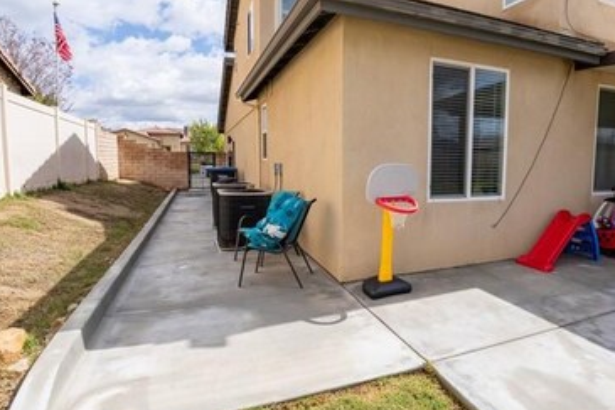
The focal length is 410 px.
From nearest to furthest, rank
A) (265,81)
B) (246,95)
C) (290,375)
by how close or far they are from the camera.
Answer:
(290,375) → (265,81) → (246,95)

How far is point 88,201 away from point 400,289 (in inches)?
357

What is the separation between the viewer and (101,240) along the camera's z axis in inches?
294

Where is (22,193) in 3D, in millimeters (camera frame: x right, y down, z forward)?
(-5872, -279, 9839)

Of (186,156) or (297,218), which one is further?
(186,156)

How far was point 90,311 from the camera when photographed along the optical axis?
4039mm

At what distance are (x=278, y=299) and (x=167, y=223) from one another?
601cm

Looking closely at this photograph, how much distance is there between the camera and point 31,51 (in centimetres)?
2742

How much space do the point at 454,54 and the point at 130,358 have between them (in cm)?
474

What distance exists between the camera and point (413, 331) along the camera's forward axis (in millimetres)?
3595

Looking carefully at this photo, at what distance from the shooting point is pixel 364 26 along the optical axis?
4608 millimetres

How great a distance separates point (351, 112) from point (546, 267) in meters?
3.40

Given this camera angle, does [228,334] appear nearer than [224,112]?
Yes

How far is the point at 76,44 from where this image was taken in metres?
21.0

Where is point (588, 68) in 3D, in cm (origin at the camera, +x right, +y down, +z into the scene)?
(439, -213, 570)

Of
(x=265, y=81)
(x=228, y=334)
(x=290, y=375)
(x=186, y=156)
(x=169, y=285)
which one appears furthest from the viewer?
(x=186, y=156)

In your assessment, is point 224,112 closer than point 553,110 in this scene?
No

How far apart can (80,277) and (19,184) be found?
18.4ft

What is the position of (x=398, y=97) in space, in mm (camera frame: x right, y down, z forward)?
(1146, -1321, 4852)

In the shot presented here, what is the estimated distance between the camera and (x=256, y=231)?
17.3ft

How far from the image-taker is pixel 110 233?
817 centimetres

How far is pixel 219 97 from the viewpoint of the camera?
76.6 feet

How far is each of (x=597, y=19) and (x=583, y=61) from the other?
105 centimetres
